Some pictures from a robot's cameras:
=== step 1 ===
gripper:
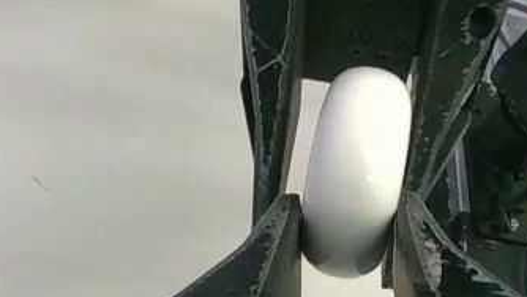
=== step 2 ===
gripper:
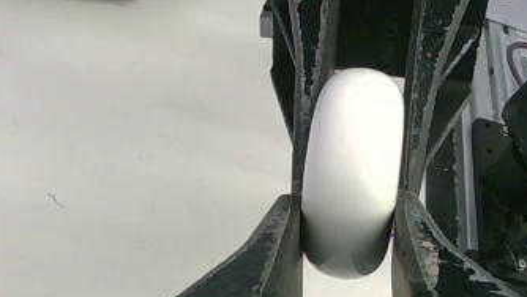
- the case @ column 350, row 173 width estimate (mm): 19
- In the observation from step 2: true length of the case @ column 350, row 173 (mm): 46
